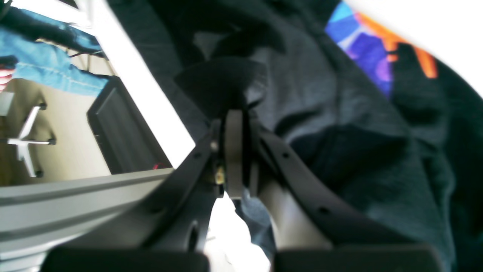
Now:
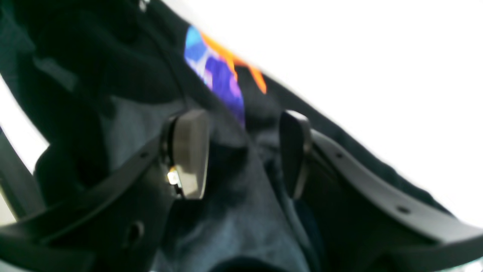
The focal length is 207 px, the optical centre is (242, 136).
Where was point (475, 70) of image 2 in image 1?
out of view
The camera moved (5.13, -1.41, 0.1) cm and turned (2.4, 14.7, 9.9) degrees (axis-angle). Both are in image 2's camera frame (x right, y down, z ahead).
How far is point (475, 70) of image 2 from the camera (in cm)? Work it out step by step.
Match in image 1: out of view, so can't triangulate
Estimated depth ≈ 15.8 cm
